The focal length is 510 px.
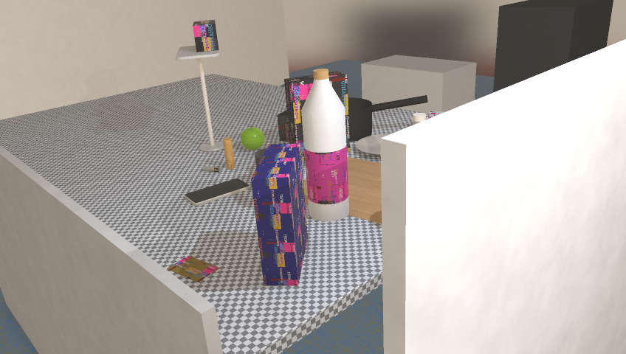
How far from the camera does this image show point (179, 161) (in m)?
1.487

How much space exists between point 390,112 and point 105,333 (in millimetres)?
1175

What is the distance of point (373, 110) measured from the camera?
5.130 ft

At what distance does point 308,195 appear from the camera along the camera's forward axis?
43.05 inches

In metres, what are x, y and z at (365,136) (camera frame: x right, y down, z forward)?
(0.161, -0.123, 1.569)

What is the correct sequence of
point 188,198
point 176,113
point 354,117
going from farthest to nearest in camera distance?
point 176,113 > point 354,117 > point 188,198

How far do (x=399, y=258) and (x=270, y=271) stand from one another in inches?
21.78

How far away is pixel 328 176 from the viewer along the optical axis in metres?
1.046

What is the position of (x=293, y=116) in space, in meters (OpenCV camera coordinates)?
(-0.052, -0.161, 1.379)

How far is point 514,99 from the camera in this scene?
391 mm

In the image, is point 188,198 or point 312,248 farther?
point 188,198

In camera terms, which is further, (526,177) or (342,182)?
(342,182)

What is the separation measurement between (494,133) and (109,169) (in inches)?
51.23

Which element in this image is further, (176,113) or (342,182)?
(176,113)

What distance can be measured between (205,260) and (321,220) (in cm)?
25.9

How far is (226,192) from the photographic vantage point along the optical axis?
1244mm

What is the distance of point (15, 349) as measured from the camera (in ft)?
6.583

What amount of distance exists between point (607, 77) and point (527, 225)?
18.3 centimetres

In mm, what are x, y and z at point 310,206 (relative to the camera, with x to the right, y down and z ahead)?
(-6, 62, 1099)

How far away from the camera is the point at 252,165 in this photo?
4.663 ft

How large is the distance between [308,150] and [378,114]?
2.664 ft

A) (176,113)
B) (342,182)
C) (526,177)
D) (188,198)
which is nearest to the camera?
(526,177)

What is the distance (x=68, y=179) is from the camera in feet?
4.640
